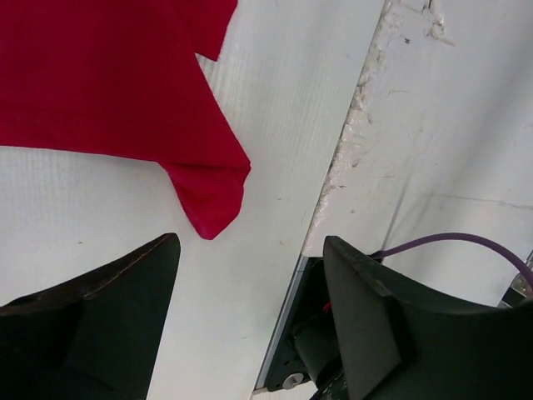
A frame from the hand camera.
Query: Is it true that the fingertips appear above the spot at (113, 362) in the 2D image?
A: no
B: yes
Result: B
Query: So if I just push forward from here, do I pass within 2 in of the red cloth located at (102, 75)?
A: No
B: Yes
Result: A
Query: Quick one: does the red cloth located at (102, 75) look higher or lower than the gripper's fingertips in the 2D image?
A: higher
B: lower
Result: A
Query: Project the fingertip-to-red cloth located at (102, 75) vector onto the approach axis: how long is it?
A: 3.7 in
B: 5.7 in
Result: A
